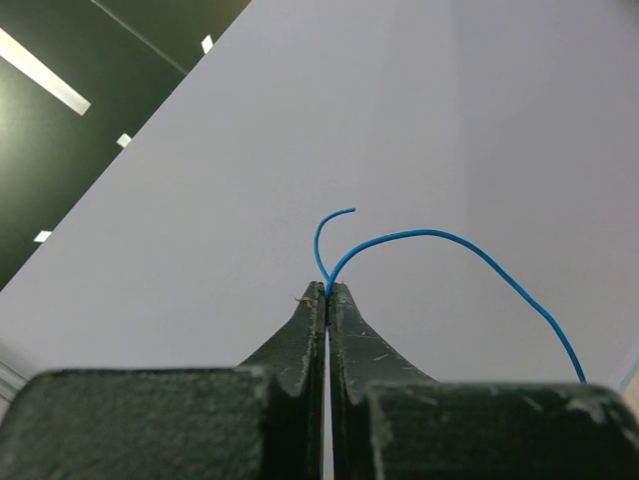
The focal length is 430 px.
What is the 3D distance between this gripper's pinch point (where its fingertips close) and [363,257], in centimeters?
59.7

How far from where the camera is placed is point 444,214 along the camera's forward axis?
0.756 m

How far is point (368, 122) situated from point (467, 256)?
0.959 feet

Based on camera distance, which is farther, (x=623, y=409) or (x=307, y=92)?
(x=307, y=92)

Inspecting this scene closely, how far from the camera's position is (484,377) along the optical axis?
2.486ft

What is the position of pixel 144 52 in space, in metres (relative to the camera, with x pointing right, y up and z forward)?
(-0.439, 0.470, 1.084)

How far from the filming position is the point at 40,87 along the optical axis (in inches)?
43.30

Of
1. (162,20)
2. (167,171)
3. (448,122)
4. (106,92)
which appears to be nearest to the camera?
(167,171)

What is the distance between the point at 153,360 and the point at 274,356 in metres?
0.696

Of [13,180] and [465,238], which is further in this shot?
[13,180]

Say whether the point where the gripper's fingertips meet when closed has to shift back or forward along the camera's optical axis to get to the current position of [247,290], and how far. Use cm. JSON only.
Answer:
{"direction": "forward", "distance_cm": 57.4}

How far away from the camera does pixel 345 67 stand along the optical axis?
74.2cm

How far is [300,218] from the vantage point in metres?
0.733

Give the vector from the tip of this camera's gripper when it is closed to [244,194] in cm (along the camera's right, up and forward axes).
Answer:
(-12.9, 9.5, 57.5)

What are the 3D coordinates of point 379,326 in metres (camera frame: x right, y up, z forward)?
(0.015, -0.021, 0.104)

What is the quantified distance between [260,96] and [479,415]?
2.446 feet

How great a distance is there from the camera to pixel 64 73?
1.094 meters

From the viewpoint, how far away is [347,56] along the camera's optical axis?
2.437ft

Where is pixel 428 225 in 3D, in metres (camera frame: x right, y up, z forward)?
(0.192, 0.026, 0.753)

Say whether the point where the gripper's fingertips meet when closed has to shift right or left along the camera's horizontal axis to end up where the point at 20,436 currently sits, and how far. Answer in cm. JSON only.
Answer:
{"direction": "left", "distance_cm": 2.5}

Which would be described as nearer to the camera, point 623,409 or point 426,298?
point 623,409

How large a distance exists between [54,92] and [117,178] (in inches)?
23.77

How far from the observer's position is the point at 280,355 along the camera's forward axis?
0.091 meters

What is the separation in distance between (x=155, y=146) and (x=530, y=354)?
2.444 ft

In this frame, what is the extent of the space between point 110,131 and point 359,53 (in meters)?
0.751

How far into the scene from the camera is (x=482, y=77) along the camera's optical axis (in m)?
0.765

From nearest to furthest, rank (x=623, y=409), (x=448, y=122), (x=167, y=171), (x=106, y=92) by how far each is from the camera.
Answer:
(x=623, y=409)
(x=167, y=171)
(x=448, y=122)
(x=106, y=92)
